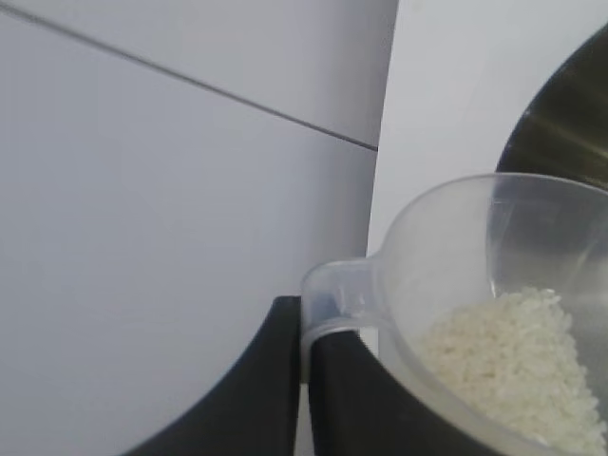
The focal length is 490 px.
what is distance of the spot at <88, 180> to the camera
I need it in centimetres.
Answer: 37.5 cm
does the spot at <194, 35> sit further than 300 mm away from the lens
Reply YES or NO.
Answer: YES
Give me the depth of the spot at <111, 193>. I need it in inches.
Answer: 15.2 in
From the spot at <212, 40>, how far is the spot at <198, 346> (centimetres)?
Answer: 27.0 cm
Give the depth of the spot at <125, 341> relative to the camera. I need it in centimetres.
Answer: 40.0 cm
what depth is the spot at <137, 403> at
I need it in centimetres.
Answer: 40.7 cm
